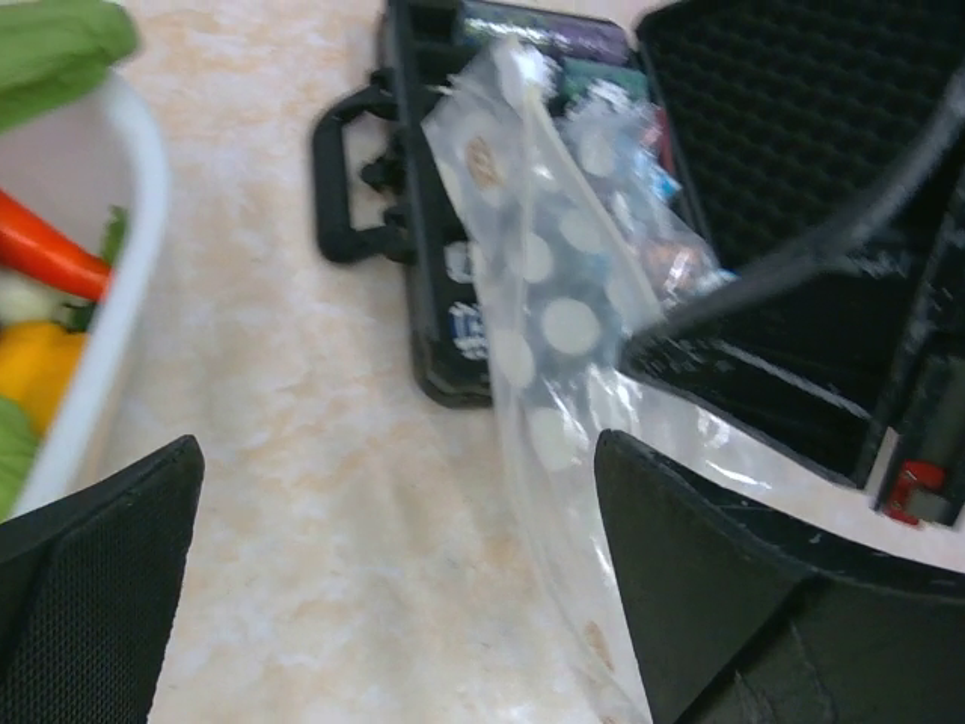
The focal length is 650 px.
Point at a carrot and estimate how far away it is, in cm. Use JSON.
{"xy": [33, 249], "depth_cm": 30.9}
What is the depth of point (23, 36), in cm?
23.9
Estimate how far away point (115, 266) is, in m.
0.327
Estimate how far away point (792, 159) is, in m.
0.469
